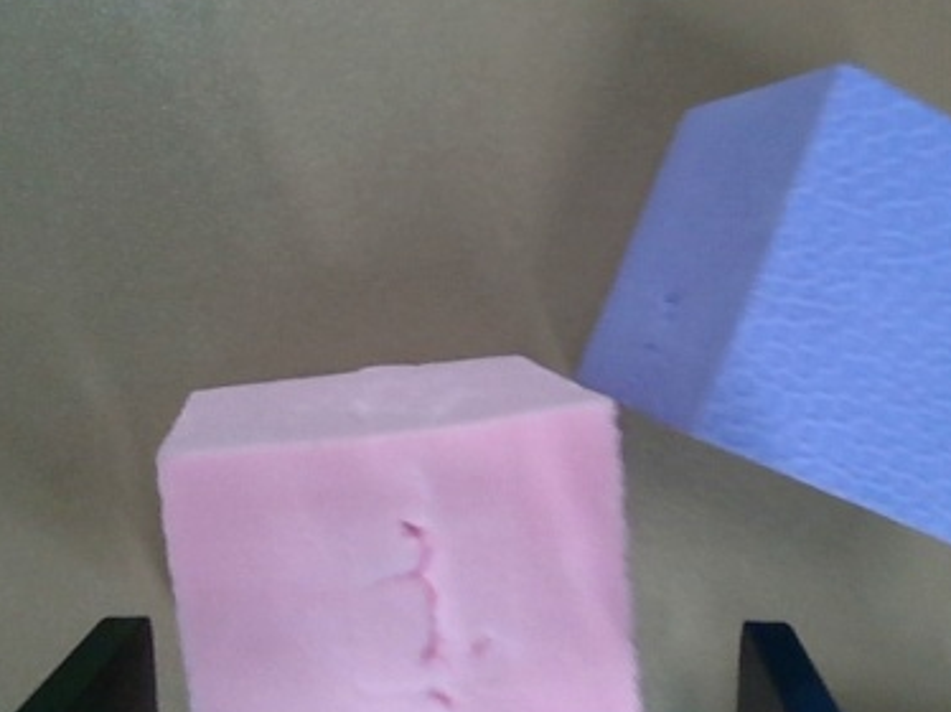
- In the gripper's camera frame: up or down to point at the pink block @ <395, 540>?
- Up
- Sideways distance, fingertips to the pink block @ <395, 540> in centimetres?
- 0.5 centimetres to the left
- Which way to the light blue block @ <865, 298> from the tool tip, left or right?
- Right
